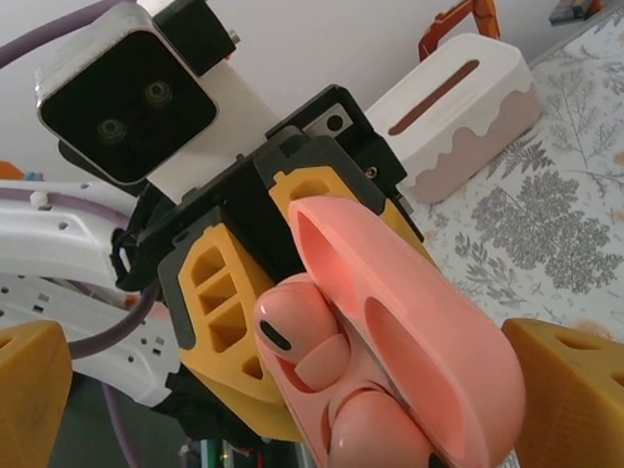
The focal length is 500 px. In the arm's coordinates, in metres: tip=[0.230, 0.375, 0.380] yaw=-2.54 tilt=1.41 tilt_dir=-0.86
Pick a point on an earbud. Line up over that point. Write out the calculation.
Earbud: at (374, 433)
Where the gripper would land: (282, 345)
Offset right in the image ≈ 0.016 m
Offset up in the image ≈ -0.019 m
Image right, in the arm's axes = (cos(yaw), sin(yaw)) = (cos(-2.54), sin(-2.54)) = (-0.824, -0.566)
Image up, in the arm's axes = (-sin(yaw), cos(yaw)) = (0.566, -0.824)
Move = offset right × image right + offset up × image up = 0.016 × (-0.824, -0.566) + (-0.019) × (0.566, -0.824) = (-0.024, 0.007) m
Goal = tip + move = (0.230, 0.375) + (-0.024, 0.007) = (0.206, 0.382) m
Length of the move = √((-0.024)² + 0.007²) = 0.025 m
Lined up before moving (within 0.02 m)? 0.025 ≥ 0.02, so no
